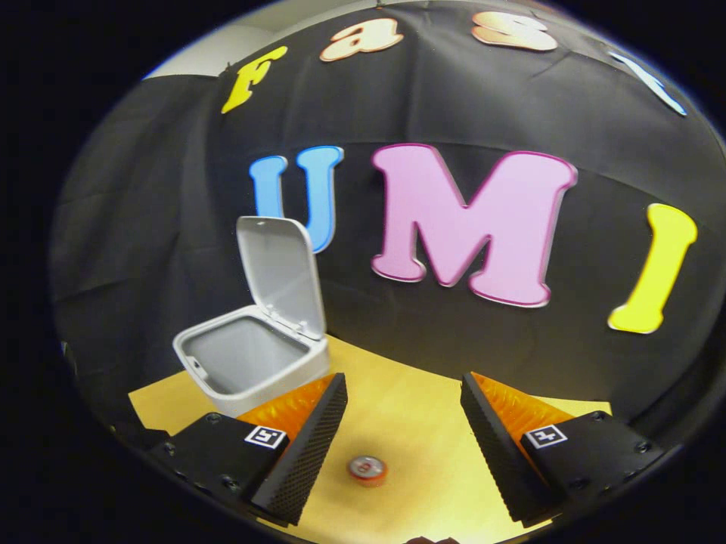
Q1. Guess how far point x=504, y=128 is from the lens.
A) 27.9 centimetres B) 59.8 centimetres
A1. A

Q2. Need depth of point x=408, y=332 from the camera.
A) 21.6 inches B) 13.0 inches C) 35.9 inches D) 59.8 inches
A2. A

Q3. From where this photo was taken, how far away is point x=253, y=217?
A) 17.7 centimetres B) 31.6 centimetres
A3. B

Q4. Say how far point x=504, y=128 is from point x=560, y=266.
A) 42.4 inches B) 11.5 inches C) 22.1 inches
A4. B

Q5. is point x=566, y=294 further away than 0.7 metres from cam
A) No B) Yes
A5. A

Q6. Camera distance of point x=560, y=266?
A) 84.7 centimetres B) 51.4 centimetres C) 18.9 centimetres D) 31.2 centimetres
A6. D

